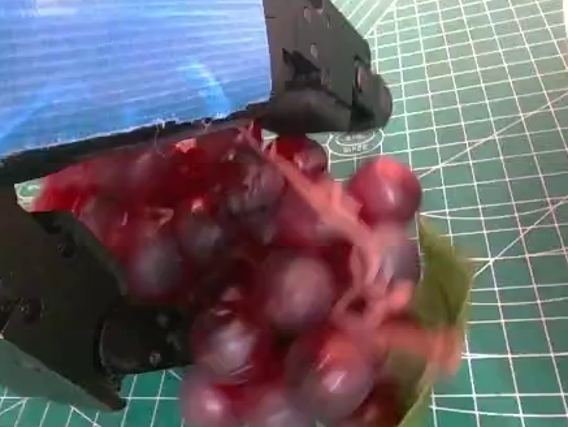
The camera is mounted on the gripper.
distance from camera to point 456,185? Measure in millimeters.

~171 mm.

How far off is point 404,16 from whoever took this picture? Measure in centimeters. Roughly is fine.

~25 cm.

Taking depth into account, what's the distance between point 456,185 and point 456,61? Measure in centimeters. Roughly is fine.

~7 cm.

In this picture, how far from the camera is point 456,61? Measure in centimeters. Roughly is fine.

~21 cm.

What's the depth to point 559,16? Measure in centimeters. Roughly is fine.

~22 cm.

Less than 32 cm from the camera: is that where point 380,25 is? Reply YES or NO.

YES.

